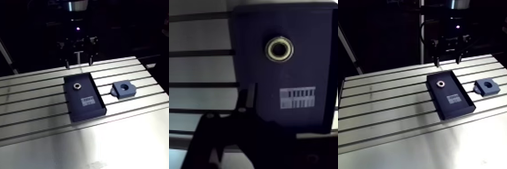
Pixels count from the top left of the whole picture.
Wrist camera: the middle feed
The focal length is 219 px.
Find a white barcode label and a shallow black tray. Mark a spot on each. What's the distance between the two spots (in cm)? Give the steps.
White barcode label: at (298, 97), depth ≈ 30.6 cm
Shallow black tray: at (316, 35), depth ≈ 26.4 cm
Difference across the image ≈ 8.5 cm
Depth difference = 30.6 - 26.4 = 4.2 cm
Straight-line distance = √(difference across the image² + depth difference²) = √(8.5² + 4.2²) = 9.5 cm
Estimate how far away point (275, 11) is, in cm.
24.9
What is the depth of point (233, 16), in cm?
23.9
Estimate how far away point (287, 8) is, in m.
0.235
